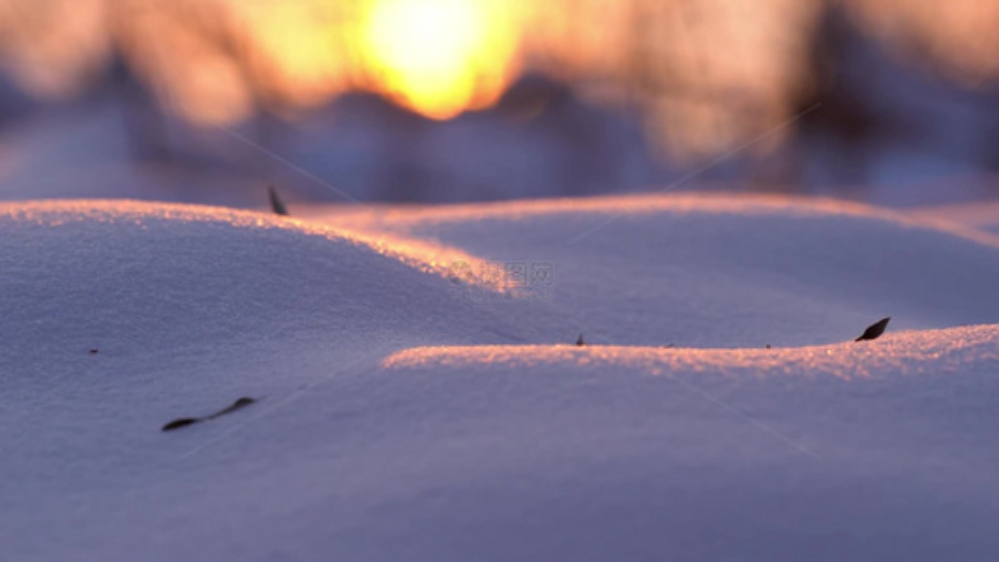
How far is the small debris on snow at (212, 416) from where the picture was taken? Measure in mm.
603 mm or so.

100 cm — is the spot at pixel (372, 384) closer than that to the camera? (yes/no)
Yes

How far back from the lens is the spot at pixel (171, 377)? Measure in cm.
The camera is 64.7 cm from the spot at pixel (171, 377).

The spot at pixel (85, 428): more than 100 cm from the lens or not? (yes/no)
No

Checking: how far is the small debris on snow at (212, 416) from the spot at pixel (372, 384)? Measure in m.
The distance is about 0.074 m.

